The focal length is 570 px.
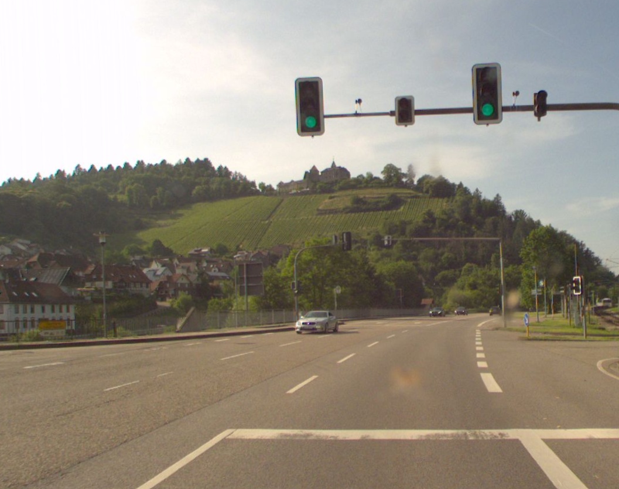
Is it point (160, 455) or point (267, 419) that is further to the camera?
point (267, 419)

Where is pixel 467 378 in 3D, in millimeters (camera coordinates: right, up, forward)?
(3406, -2823, 11550)

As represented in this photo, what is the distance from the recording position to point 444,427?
6872 millimetres

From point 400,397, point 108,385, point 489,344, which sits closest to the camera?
point 400,397

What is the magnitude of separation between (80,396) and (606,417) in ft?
28.1

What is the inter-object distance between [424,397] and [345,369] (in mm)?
4693

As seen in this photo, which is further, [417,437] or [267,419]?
[267,419]

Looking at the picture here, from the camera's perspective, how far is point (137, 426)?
7482 millimetres

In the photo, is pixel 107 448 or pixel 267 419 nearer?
pixel 107 448

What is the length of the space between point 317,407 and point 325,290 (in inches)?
2821

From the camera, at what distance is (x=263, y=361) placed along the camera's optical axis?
16.4 meters

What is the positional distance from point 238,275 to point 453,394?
3405cm

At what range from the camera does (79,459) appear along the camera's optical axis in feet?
19.6

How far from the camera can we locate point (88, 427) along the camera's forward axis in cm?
769

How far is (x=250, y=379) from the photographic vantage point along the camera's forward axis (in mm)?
12077

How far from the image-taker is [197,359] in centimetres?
1695

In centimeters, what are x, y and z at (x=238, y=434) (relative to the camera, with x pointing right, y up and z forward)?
(-81, -226, 682)

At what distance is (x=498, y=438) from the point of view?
6.11m

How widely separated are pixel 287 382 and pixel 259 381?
2.40ft

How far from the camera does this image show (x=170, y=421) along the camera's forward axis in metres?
7.80

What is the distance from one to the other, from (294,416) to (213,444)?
1815mm

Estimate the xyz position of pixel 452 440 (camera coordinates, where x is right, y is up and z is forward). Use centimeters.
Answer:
(164, -220, 610)

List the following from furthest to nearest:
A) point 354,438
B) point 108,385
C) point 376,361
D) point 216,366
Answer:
point 376,361, point 216,366, point 108,385, point 354,438
